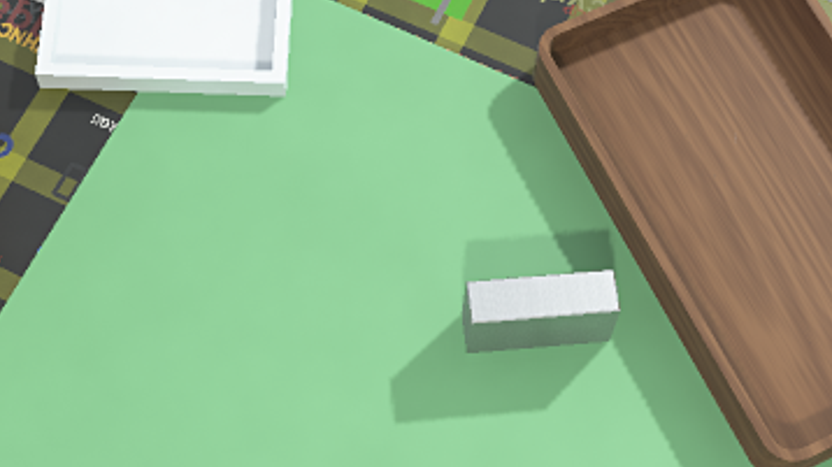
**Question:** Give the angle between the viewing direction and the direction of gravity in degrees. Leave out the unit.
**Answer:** 24

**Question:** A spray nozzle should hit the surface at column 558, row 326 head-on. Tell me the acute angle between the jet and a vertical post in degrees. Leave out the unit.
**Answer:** 89

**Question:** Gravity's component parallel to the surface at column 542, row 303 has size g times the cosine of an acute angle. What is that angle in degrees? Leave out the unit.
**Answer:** 89

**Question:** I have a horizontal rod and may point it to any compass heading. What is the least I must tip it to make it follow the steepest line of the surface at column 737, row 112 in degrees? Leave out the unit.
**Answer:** 0

